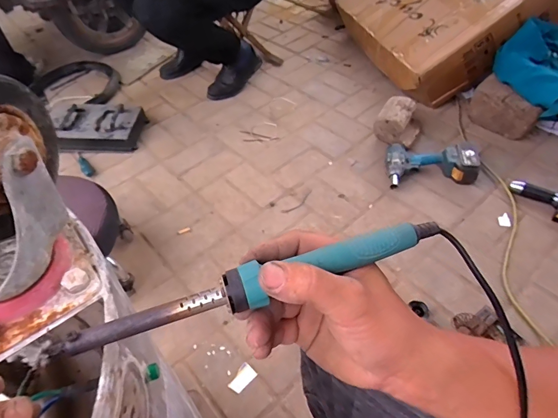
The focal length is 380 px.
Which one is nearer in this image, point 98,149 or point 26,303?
point 26,303

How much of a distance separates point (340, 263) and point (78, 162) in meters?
1.19

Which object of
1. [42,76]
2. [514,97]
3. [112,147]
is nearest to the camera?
[514,97]

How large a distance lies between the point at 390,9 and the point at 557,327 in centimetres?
108.4

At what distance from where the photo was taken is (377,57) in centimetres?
132.2

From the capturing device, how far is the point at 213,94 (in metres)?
1.40

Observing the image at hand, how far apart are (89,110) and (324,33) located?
39.38 inches

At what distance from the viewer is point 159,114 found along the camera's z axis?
135.7 centimetres

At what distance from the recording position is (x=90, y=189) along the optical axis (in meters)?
0.83

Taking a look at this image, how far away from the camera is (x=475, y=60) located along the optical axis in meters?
1.12

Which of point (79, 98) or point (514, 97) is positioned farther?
point (79, 98)

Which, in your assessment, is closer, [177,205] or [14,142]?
[14,142]

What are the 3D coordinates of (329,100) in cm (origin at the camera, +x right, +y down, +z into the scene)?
(17.5, -38.1, 134.6)

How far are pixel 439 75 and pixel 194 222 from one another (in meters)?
0.83

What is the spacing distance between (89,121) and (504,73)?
50.21 inches

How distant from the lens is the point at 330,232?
3.311 feet

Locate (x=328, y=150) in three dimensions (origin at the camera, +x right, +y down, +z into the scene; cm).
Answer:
(15.3, -18.1, 118.9)

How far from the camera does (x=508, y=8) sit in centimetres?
102.8

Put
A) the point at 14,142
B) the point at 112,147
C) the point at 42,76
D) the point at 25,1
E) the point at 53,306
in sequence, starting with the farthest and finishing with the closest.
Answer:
the point at 42,76
the point at 25,1
the point at 112,147
the point at 53,306
the point at 14,142

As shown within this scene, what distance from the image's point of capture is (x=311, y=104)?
134.0 cm

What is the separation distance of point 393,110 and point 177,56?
84.2 centimetres

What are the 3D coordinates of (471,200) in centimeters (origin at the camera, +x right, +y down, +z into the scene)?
(51.4, -2.3, 103.0)

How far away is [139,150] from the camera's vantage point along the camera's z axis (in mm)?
1236
